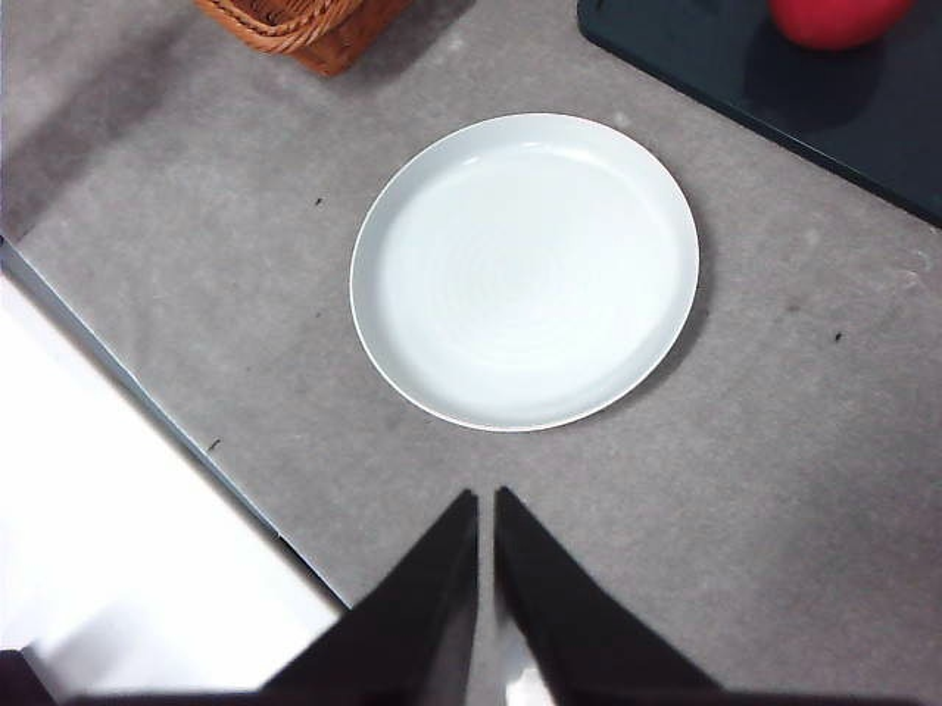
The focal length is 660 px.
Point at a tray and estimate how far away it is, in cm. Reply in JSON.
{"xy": [767, 90], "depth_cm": 36.8}
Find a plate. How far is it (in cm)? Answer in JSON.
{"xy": [527, 269], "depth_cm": 36.4}
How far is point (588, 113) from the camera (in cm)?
39.3
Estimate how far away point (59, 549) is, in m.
0.368
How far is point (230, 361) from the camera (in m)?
0.388
